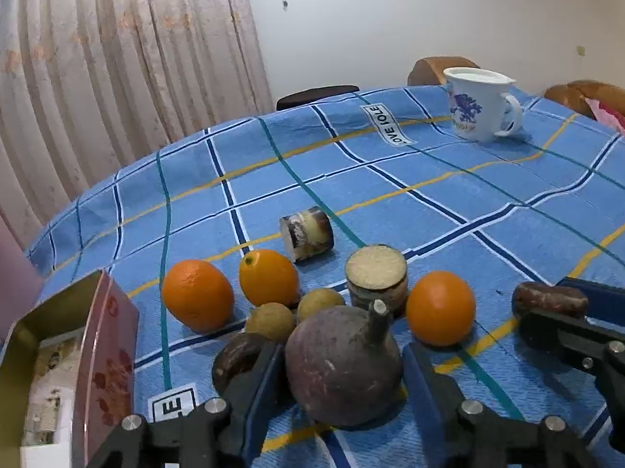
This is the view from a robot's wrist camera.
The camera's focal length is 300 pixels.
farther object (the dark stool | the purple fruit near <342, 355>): The dark stool
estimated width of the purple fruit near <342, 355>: 4 centimetres
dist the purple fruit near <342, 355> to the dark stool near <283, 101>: 217 centimetres
